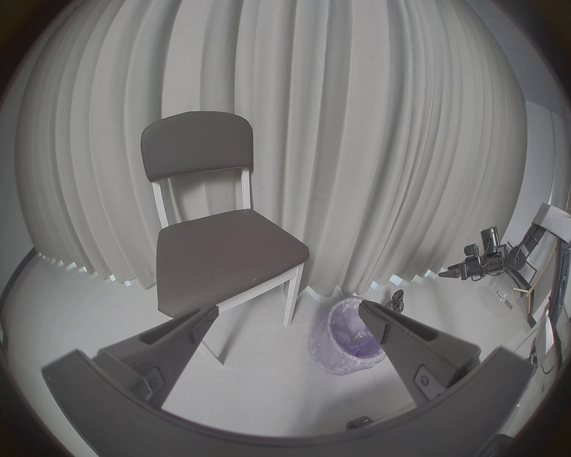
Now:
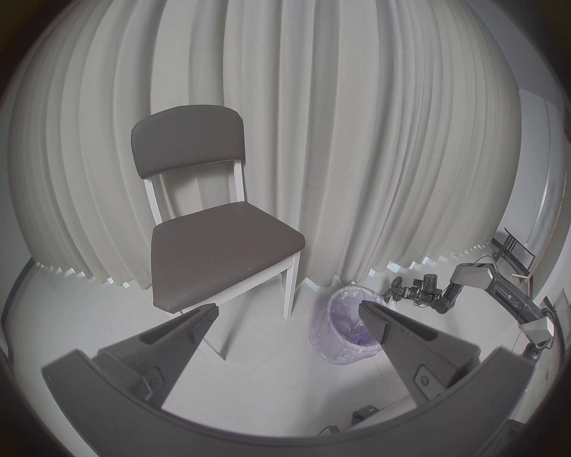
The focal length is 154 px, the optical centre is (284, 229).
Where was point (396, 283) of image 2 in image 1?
[397, 296]
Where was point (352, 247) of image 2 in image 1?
[355, 258]
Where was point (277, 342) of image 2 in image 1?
[275, 349]
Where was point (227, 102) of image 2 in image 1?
[237, 109]
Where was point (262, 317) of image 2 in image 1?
[262, 324]
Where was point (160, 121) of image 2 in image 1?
[170, 126]
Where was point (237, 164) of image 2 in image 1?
[245, 172]
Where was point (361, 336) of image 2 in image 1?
[360, 348]
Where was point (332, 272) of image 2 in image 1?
[334, 283]
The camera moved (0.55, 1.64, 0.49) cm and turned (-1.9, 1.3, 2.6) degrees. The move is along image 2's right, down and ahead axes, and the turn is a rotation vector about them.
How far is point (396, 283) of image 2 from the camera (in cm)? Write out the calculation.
Same point in image 1: (397, 296)
Lens distortion: too large to triangulate
Estimated depth ≈ 63.1 cm
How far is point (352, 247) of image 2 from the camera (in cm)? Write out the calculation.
Same point in image 1: (355, 258)
Lens distortion: small
Without the rotation = (355, 258) rotated by (1.9, -1.3, -2.6) degrees = (352, 249)
Shift in y = 249 − 247 = 2 px, too small to triangulate
Estimated depth ≈ 71.1 cm
